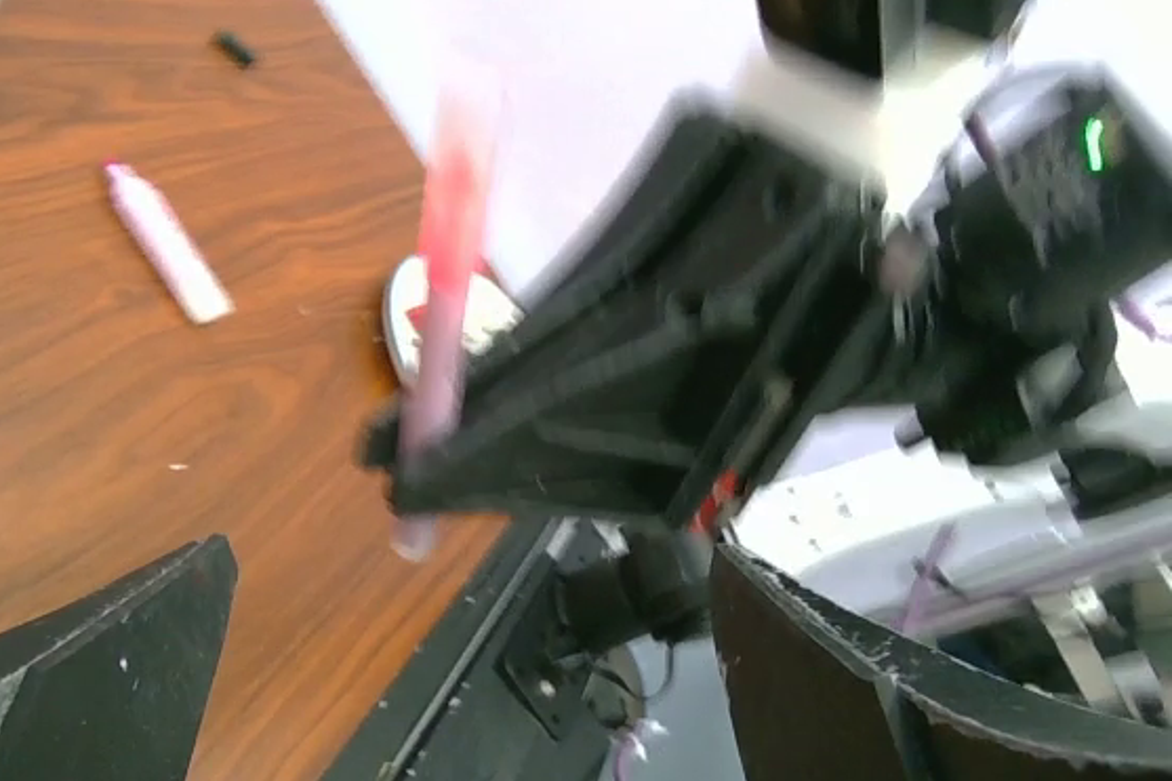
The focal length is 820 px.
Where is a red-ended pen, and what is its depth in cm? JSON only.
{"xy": [142, 205], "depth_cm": 44.6}
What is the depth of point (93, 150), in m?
0.453
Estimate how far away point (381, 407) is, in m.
0.555
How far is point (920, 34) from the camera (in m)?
0.180
